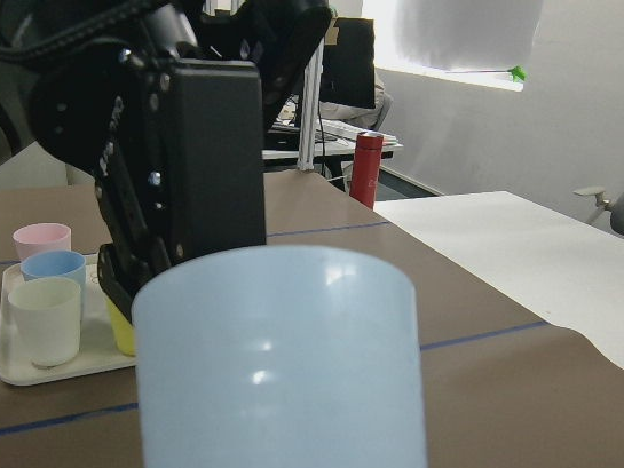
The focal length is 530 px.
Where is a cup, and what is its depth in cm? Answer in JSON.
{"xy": [45, 303], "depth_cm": 61.5}
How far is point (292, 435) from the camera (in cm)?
12.0
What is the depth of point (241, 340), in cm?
12.6
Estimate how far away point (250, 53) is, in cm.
26.1
